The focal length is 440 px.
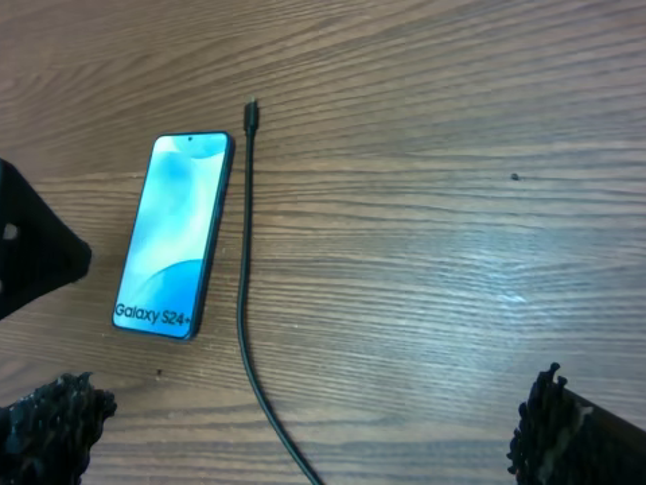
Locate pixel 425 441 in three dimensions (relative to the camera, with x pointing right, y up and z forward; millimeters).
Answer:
(57, -110, 242)

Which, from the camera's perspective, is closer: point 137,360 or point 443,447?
point 443,447

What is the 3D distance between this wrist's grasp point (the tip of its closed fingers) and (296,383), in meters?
0.19

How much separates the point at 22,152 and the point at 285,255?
31.5 cm

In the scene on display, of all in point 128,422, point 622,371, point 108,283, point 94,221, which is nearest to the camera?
point 622,371

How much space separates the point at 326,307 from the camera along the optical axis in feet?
0.92

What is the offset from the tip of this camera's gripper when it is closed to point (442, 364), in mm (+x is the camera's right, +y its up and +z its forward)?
(69, -35, 154)

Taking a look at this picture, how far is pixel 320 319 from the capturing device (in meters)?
0.28

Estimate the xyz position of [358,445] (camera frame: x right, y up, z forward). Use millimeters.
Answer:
(21, -117, 253)

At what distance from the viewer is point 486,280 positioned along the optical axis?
252 millimetres

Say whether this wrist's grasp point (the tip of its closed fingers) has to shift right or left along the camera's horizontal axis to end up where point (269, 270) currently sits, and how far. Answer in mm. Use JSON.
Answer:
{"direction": "left", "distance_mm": 35}

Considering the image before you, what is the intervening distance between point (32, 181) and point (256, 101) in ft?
0.79

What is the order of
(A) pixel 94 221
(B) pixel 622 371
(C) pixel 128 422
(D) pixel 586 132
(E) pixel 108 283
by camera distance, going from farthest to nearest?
1. (A) pixel 94 221
2. (E) pixel 108 283
3. (C) pixel 128 422
4. (D) pixel 586 132
5. (B) pixel 622 371

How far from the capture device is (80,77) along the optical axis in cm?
42.3

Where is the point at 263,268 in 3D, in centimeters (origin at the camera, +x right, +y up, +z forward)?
(-4.1, -1.8, 30.2)

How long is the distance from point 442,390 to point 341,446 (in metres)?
0.07

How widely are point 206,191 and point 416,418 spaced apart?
0.21 metres

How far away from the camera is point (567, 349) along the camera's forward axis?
0.23 m

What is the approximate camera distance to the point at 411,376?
253 millimetres

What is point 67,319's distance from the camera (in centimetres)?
35.1

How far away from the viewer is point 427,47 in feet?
0.99

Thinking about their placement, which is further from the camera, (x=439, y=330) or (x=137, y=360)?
(x=137, y=360)

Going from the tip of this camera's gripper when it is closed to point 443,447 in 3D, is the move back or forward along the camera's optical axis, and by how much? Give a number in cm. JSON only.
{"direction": "forward", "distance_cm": 14.3}

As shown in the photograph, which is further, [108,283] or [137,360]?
[108,283]

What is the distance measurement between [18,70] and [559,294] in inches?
21.76

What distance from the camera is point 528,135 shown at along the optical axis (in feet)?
0.87

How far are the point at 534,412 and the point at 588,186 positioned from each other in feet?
0.65
